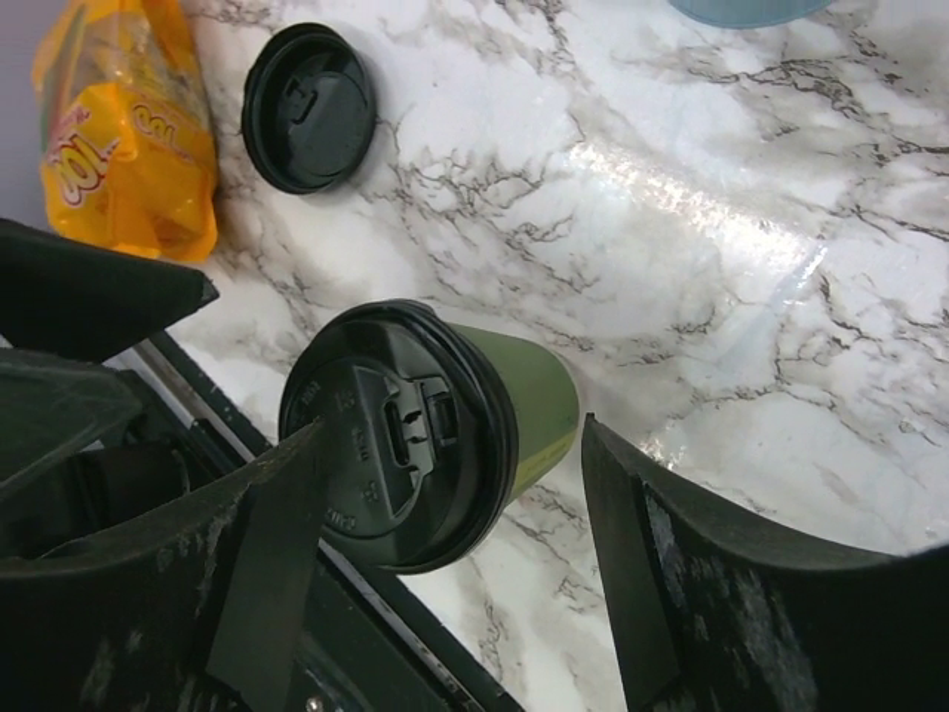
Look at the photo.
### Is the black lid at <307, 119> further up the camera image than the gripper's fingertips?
yes

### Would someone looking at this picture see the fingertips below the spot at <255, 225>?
yes

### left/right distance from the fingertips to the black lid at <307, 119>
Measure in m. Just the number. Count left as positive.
0.093

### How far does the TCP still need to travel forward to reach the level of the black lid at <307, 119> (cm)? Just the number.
24.9

